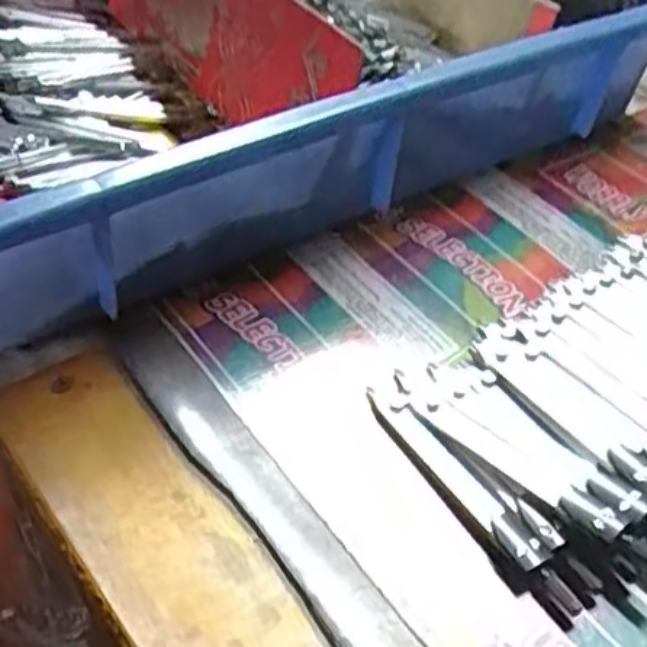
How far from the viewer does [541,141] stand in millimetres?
482

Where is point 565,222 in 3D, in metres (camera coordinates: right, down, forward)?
(0.124, -0.052, 0.448)

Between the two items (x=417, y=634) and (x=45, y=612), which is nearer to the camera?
(x=417, y=634)

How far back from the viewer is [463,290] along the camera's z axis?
1.322ft

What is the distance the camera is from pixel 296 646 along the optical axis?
268 millimetres

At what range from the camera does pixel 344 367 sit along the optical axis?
0.35 m

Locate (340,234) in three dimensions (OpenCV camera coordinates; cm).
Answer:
(0.8, -4.4, 42.0)

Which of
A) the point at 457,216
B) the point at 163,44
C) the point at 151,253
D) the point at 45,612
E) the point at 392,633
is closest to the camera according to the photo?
the point at 392,633

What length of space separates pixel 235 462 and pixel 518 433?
111 mm

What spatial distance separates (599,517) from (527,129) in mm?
241

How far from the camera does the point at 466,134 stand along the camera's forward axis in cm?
42.9

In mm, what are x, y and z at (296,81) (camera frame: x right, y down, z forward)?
(-13, -116, 413)

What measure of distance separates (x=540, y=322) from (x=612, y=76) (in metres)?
0.17

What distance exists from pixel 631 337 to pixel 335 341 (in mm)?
125

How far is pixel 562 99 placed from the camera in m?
0.46

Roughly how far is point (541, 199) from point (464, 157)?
48 mm

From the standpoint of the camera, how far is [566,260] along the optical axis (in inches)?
16.80

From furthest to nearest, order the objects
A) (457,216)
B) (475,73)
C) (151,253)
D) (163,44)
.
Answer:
(163,44)
(457,216)
(475,73)
(151,253)

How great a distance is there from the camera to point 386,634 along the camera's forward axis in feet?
0.90

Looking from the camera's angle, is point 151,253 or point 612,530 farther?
point 151,253

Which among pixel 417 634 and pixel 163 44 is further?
pixel 163 44

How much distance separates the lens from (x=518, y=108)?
17.48 inches

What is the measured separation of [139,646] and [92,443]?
8.4 centimetres
